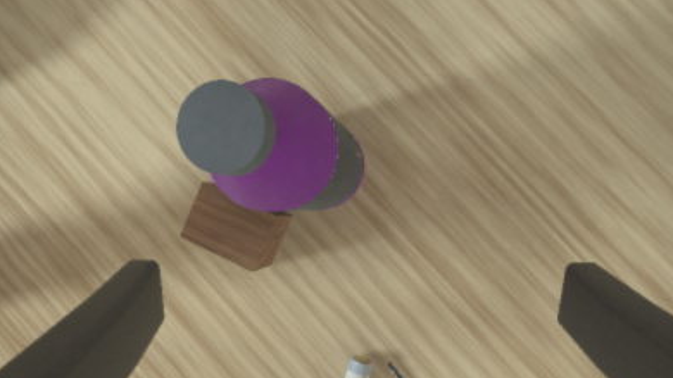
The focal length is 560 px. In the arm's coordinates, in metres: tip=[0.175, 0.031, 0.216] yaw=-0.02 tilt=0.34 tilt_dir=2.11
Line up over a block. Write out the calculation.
Block: pixel (235, 228)
Where the gripper would land: (401, 242)
Error right in the picture ≈ -0.092 m
Error up in the picture ≈ 0.008 m
Picture right, in the arm's axes = (cos(yaw), sin(yaw)) = (cos(-0.02), sin(-0.02)) = (1.000, -0.020)
Picture up, in the arm's axes = (-sin(yaw), cos(yaw)) = (0.020, 1.000)
Move = error right × picture right + error up × picture up = -0.092 × (1.000, -0.020) + 0.008 × (0.020, 1.000) = (-0.092, 0.010) m
Target = tip + move = (0.175, 0.031) + (-0.092, 0.010) = (0.083, 0.041) m
Length of the move = √((-0.092)² + 0.010²) = 0.093 m
Lined up before the move (within 0.02 m)? 0.093 ≥ 0.02, so no
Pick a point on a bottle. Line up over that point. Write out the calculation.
Bottle: pixel (247, 135)
Where the gripper would land: (401, 242)
Error right in the picture ≈ -0.041 m
Error up in the picture ≈ 0.043 m
Picture right, in the arm's axes = (cos(yaw), sin(yaw)) = (cos(-0.02), sin(-0.02)) = (1.000, -0.020)
Picture up, in the arm's axes = (-sin(yaw), cos(yaw)) = (0.020, 1.000)
Move = error right × picture right + error up × picture up = -0.041 × (1.000, -0.020) + 0.043 × (0.020, 1.000) = (-0.040, 0.044) m
Target = tip + move = (0.175, 0.031) + (-0.040, 0.044) = (0.135, 0.075) m
Length of the move = √((-0.040)² + 0.044²) = 0.059 m
Lined up before the move (within 0.02 m)? 0.059 ≥ 0.02, so no
